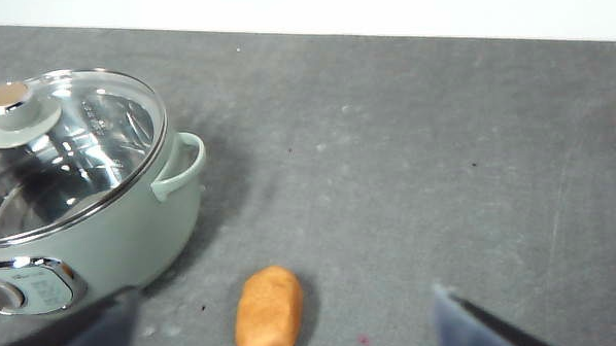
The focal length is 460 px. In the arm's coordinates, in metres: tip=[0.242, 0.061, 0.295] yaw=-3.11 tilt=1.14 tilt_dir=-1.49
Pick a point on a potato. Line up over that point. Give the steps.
Potato: pixel (269, 311)
Spot straight below the gripper: below the image
Error right in the image ≈ -0.039 m
Error up in the image ≈ 0.130 m
Image right, in the arm's axes = (cos(yaw), sin(yaw)) = (cos(-3.11), sin(-3.11)) = (-1.000, -0.032)
Image up, in the arm's axes = (-sin(yaw), cos(yaw)) = (0.032, -1.000)
Move = error right × image right + error up × image up = -0.039 × (-1.000, -0.032) + 0.130 × (0.032, -1.000) = (0.043, -0.129) m
Target = tip + move = (0.242, 0.061) + (0.043, -0.129) = (0.285, -0.068) m
Length of the move = √(0.043² + (-0.129)²) = 0.136 m
Lined up already (within 0.02 m)? 0.136 ≥ 0.02, so no
